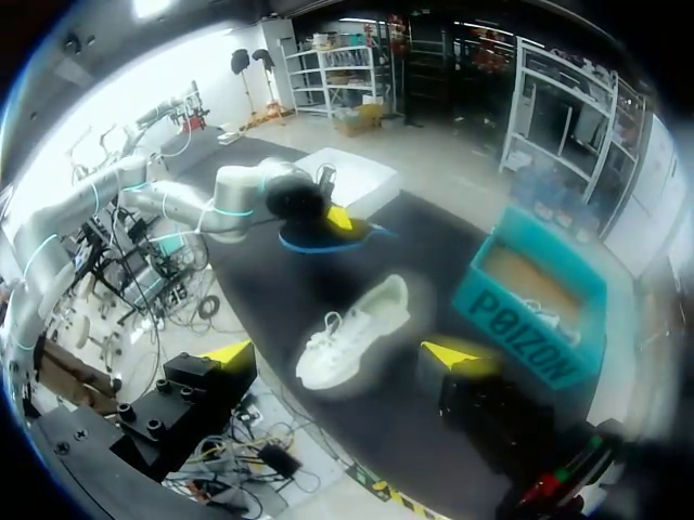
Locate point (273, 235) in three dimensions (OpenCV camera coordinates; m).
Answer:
(-0.218, -0.089, 0.733)

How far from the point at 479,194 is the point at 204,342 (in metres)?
2.74

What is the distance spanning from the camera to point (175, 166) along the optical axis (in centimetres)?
153.9

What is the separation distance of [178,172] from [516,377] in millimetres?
2219

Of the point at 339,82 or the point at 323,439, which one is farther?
the point at 339,82

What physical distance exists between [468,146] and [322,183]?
3.31 meters

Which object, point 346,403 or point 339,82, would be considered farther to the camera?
point 339,82

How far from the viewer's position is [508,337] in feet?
1.26

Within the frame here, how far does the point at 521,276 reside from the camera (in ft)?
1.65

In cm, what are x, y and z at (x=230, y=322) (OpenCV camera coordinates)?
(-74.7, 40.7, 140.3)

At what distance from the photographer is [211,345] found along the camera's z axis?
129.9cm

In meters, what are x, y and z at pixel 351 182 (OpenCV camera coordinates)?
(0.038, -0.254, 0.696)

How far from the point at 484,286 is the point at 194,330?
1.73 metres

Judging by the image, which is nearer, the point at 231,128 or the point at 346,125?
the point at 346,125

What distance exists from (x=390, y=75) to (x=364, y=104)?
76.1 centimetres

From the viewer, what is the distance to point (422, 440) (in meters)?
0.33

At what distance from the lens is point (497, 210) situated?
177.9 cm

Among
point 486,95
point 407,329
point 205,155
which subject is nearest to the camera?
point 407,329

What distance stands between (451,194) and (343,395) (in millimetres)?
2137

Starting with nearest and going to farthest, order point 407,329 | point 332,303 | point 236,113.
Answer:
point 407,329, point 332,303, point 236,113

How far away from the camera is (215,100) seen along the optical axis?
10.010 feet

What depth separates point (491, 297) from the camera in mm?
379

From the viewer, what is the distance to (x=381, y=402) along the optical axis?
396 millimetres
